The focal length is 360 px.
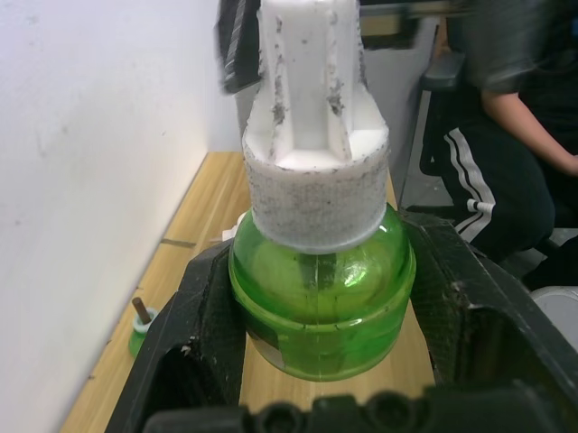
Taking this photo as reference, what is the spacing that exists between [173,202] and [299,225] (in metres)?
0.468

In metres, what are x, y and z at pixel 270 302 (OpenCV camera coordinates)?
(-0.004, 0.017, 0.071)

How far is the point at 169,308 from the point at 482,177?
33.82 inches

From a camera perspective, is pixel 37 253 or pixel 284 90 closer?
pixel 284 90

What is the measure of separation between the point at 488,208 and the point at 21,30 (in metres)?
0.801

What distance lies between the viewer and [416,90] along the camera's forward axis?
878 millimetres

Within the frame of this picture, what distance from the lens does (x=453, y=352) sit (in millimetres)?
65

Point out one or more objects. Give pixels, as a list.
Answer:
- seated person (505,162)

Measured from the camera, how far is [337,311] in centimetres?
6.8

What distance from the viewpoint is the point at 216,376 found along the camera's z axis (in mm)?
64

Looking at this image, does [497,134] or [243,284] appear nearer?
[243,284]

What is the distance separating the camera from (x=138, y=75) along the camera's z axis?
0.386 metres

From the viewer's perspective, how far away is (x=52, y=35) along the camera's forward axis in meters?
0.267

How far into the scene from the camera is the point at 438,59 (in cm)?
80.9

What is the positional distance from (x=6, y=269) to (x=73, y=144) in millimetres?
112

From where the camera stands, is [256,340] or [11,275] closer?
[256,340]

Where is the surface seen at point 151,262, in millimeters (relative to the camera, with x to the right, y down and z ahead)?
(-148, 48, 370)

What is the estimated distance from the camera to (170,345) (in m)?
0.060
